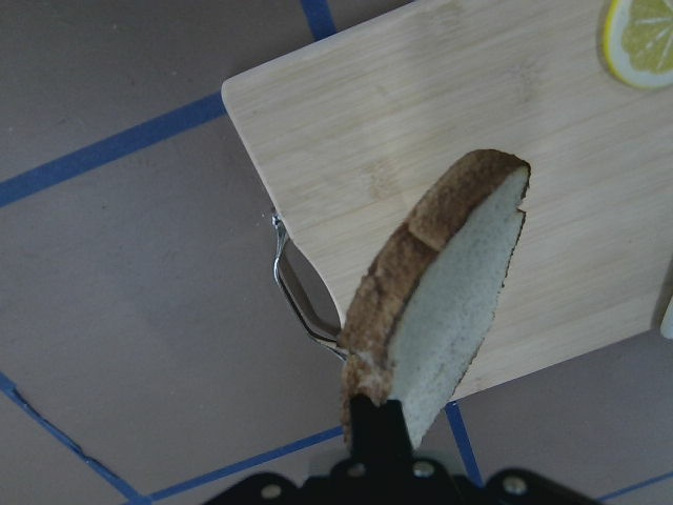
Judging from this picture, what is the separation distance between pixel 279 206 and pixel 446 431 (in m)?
0.233

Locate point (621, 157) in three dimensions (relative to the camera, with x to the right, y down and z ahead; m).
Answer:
(0.139, -0.047, 0.240)

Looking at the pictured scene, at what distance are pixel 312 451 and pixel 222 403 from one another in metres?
0.084

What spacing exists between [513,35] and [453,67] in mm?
27

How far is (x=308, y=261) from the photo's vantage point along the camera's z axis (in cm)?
26.1

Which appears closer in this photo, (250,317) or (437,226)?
(437,226)

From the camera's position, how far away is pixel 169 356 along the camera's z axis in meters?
0.284

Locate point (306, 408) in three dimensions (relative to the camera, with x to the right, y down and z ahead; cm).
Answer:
(-2.1, 10.4, 32.6)

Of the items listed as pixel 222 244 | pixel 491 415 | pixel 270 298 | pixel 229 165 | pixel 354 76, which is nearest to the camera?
pixel 354 76

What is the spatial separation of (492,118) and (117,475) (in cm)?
32.8

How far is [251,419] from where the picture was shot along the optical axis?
32.4 cm

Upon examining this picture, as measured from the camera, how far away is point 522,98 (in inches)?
8.46

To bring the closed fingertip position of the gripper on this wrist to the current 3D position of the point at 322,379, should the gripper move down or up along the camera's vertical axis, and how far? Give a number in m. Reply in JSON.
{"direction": "down", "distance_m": 0.023}

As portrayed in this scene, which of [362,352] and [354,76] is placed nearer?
[362,352]

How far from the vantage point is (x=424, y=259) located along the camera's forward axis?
0.460 feet

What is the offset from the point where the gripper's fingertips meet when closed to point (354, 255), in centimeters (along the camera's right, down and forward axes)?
(-0.4, -5.6, 8.7)

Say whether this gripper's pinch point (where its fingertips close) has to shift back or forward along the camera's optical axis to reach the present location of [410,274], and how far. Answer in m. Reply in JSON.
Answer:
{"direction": "back", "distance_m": 0.020}

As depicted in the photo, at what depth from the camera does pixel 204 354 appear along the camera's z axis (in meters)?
0.287

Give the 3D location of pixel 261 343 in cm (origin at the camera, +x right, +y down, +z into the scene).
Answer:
(-4.6, 5.4, 28.8)

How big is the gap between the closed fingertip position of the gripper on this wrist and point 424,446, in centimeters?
23.3

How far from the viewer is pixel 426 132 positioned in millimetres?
216

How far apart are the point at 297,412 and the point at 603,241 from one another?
215 millimetres

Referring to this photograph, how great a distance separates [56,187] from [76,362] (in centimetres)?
10.9

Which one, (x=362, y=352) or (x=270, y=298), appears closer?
(x=362, y=352)

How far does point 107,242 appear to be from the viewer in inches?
9.37

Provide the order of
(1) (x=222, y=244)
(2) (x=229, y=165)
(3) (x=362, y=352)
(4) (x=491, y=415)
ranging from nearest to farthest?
(3) (x=362, y=352) < (2) (x=229, y=165) < (1) (x=222, y=244) < (4) (x=491, y=415)

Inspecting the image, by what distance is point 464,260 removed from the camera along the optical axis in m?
0.153
